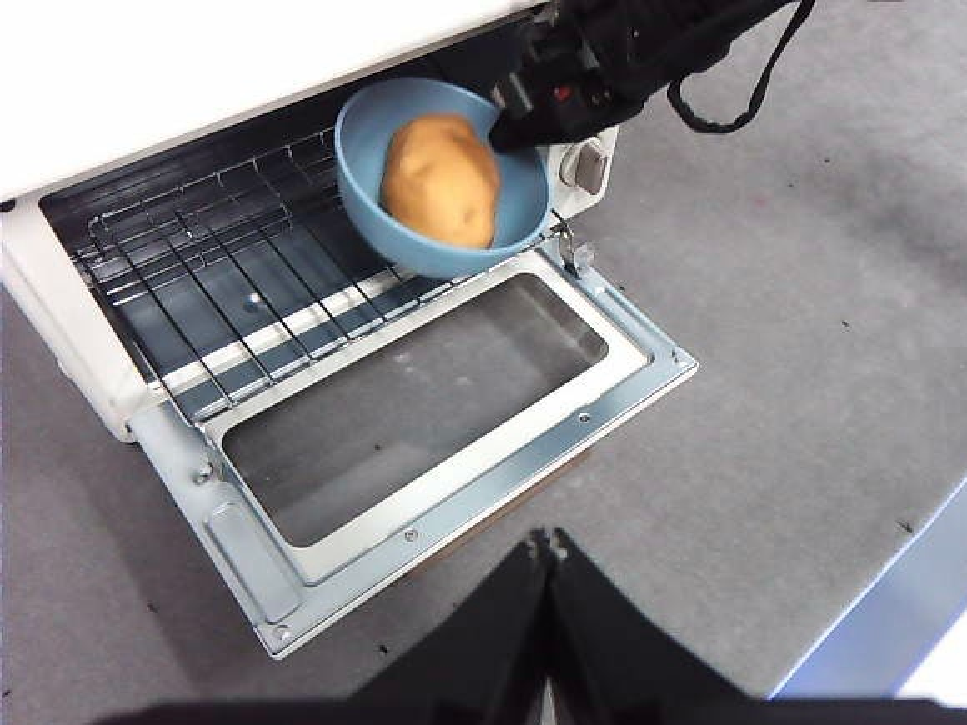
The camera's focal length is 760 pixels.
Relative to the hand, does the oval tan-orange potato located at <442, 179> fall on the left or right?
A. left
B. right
A
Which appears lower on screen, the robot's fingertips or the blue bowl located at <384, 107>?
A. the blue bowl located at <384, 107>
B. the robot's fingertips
B
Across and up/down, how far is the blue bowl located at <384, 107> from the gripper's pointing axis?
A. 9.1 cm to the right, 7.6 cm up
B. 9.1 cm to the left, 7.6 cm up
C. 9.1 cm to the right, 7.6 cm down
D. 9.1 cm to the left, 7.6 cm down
B
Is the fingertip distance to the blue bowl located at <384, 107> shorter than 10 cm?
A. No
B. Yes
A
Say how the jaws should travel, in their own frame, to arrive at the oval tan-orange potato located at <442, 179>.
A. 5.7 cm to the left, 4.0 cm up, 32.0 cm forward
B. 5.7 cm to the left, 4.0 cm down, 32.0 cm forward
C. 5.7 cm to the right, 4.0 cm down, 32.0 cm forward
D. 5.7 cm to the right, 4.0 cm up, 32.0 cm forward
A
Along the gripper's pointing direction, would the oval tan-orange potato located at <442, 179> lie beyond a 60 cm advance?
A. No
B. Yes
A
